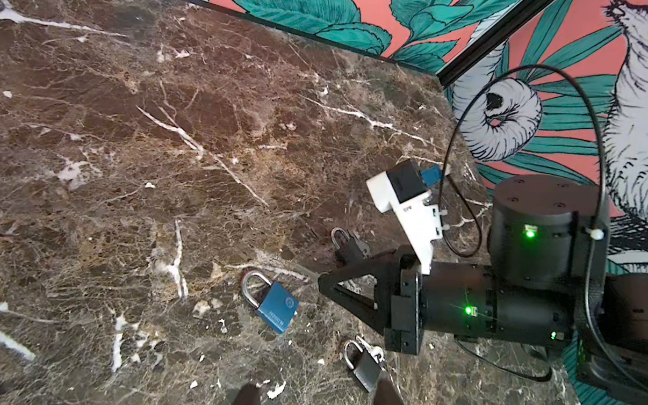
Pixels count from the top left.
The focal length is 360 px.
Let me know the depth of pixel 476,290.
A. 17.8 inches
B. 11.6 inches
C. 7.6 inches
B.
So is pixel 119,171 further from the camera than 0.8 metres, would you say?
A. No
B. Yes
A.
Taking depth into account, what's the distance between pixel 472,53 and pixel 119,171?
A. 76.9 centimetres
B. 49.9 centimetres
A.
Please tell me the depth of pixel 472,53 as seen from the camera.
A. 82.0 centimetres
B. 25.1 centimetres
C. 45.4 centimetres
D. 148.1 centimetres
A.
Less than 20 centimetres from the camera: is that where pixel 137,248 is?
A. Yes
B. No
B.
